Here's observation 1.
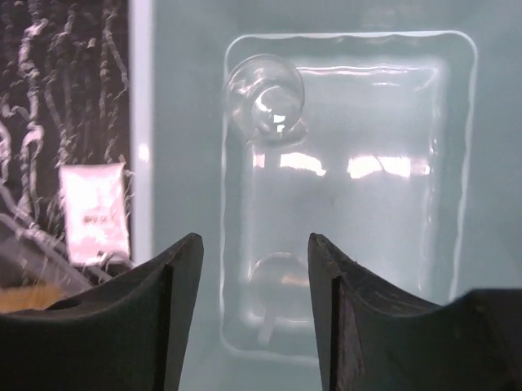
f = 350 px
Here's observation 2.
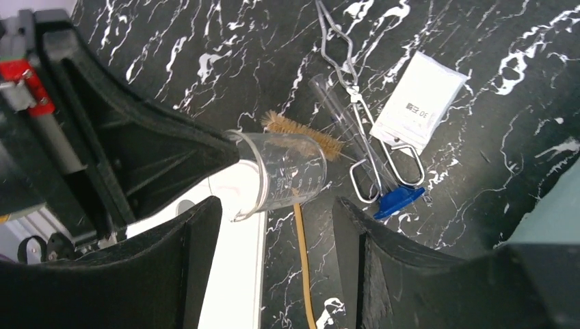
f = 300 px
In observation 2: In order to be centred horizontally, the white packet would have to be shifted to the left.
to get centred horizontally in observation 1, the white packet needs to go right.
